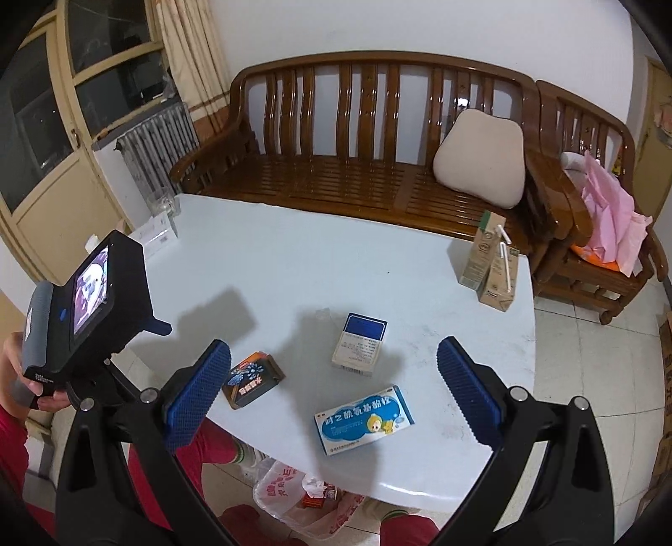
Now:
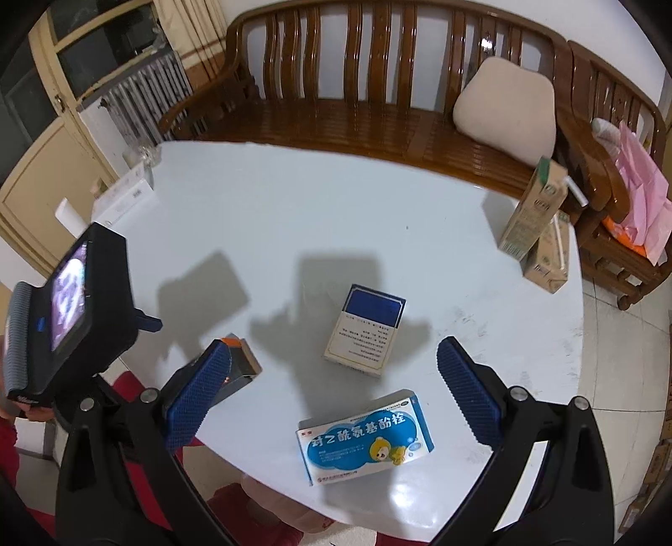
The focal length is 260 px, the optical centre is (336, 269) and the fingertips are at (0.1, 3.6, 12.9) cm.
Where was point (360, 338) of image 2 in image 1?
[356, 348]
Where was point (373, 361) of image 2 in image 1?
[366, 363]
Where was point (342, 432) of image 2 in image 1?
[347, 412]
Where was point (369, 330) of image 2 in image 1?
[362, 342]
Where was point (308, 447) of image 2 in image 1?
[322, 425]
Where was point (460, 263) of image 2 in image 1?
[428, 295]
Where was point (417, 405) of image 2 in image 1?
[399, 391]
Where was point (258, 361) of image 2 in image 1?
[281, 369]
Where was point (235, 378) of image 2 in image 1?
[265, 381]
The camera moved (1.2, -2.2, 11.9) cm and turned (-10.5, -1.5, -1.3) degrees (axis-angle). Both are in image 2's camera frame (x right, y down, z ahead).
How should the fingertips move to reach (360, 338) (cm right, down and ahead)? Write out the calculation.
In image 1: (356, 348)
Lens distortion: small
With the camera's turn undone = (356, 348) rotated by (10.5, 1.5, 1.3) degrees = (361, 299)
Shift in y = 299 - 338 = -39 px
Pixels from centre = 299 - 269 = 30 px
Depth = (focal length * move down - pixels from centre * move ahead) / shift = (260 * (-2.2) - 30 * 11.9) / (-39) = (-572 - 357) / (-39) = -929 / (-39) = 23.8 cm
Right of the camera: about 2.3 cm
Down from the camera: about 6.5 cm
From the fingertips = (right, down, depth) - fingertips = (2.3, 6.5, 23.8) - (0.1, 3.6, 12.9) = (2.2, 2.9, 10.9) cm
Between the fingers? no
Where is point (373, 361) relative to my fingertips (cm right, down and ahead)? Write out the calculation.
In image 1: (366, 363)
Lens distortion: small
With the camera's turn undone = (366, 363) rotated by (10.5, 1.5, 1.3) degrees = (370, 313)
Shift in y = 313 - 361 = -48 px
Pixels from centre = 313 - 269 = 44 px
Depth = (focal length * move down - pixels from centre * move ahead) / shift = (260 * (-2.2) - 44 * 11.9) / (-48) = (-572 - 523.6) / (-48) = -1095.6 / (-48) = 22.8 cm
Right of the camera: about 3.4 cm
Down from the camera: about 8.5 cm
From the fingertips = (right, down, depth) - fingertips = (3.4, 8.5, 22.8) - (0.1, 3.6, 12.9) = (3.3, 4.9, 9.9) cm
Between the fingers? no
